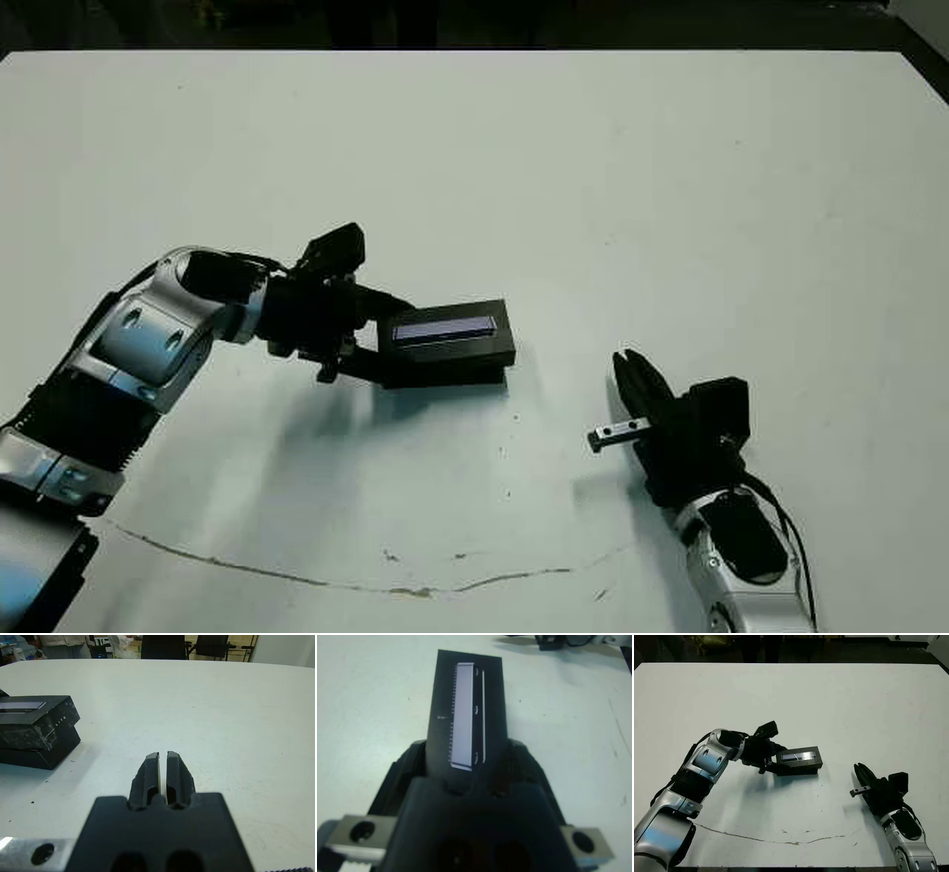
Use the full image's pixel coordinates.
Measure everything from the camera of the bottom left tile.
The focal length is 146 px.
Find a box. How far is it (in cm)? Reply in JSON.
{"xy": [41, 751], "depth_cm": 12.3}
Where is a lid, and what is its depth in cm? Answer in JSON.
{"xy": [36, 716], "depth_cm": 11.4}
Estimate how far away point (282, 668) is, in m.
0.45
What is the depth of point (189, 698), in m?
0.26
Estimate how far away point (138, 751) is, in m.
0.15
